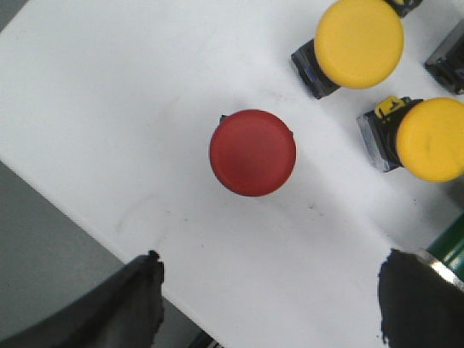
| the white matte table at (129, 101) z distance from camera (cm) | 25 |
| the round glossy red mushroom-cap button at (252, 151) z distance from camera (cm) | 18 |
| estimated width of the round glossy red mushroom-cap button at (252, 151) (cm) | 4 |
